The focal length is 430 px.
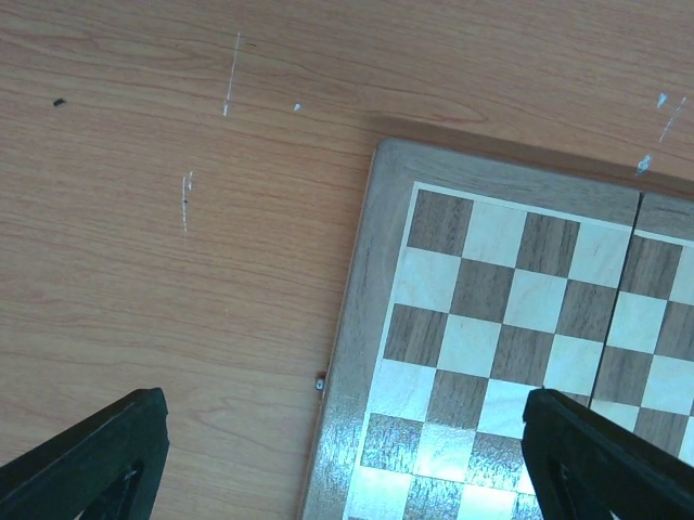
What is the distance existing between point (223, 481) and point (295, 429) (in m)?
0.055

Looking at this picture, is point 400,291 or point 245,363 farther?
point 245,363

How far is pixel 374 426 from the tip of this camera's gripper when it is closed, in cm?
14.7

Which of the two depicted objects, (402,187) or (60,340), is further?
(60,340)

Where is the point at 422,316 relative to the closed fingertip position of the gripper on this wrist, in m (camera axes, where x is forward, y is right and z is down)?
(0.131, 0.042, -0.005)

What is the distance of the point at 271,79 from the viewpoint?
0.780 feet

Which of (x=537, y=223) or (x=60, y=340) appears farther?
(x=60, y=340)

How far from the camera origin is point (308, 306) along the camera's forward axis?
9.79 inches

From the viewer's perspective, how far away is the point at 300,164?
0.794ft

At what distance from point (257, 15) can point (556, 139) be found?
0.185m

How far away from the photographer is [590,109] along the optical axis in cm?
24.5

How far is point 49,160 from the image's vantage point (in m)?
0.237

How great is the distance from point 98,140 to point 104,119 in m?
0.012

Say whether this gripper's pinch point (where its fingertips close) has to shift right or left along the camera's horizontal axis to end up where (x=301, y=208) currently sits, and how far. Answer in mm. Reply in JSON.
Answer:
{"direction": "left", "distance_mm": 24}

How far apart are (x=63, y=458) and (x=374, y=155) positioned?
189mm

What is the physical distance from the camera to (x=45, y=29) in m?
0.231

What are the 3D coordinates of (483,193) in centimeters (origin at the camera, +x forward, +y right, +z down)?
(22.2, 7.3, -3.6)

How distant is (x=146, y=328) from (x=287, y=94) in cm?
15.8

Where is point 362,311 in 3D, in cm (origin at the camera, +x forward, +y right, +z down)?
(22.5, 1.0, 2.6)

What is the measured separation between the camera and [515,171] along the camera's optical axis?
22.1 cm

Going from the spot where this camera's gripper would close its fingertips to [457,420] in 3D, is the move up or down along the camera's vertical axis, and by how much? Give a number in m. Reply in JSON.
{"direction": "down", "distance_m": 0.053}

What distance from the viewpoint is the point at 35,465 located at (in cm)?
6.0

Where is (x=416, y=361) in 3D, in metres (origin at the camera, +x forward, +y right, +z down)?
(0.228, 0.040, 0.053)

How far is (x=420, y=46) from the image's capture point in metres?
0.239

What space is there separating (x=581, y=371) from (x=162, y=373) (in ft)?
0.782
